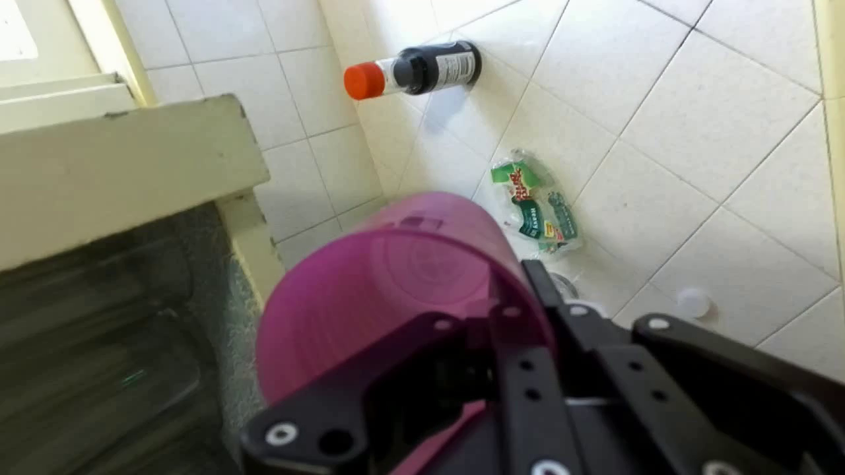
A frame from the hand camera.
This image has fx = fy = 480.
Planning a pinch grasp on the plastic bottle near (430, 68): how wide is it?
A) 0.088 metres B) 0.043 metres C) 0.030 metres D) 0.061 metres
B

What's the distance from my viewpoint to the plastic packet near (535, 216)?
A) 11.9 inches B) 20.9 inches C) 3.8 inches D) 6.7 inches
B

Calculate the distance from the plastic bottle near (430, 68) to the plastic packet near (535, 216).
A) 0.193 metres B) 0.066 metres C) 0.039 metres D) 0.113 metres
A

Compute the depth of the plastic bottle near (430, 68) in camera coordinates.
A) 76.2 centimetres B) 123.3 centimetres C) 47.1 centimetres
C

